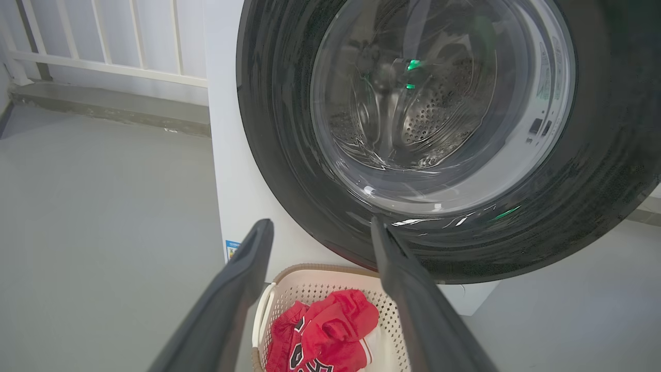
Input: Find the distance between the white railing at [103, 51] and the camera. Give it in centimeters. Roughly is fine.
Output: 107 centimeters
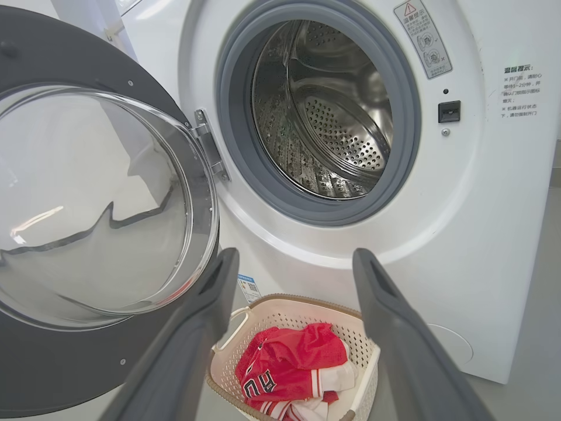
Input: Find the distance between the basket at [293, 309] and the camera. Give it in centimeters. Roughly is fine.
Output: 60 centimeters
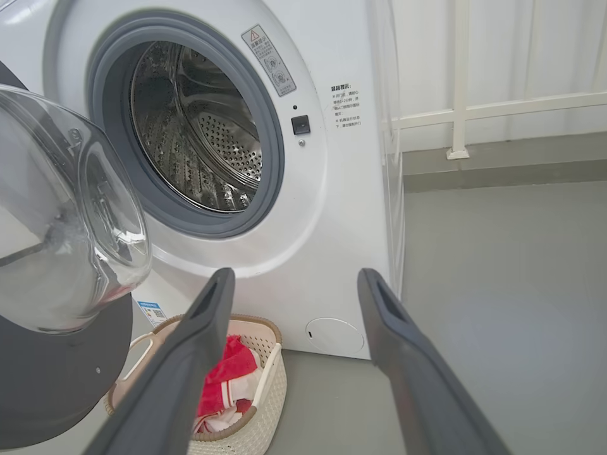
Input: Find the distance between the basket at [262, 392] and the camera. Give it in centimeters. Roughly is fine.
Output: 42 centimeters
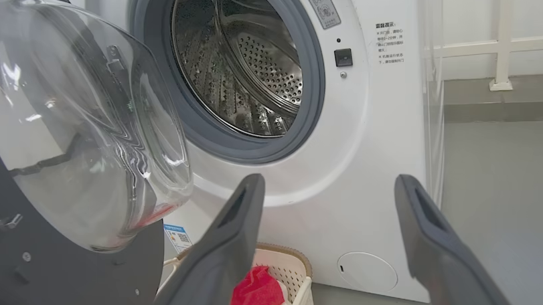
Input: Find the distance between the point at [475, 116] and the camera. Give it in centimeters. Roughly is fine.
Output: 100 centimeters
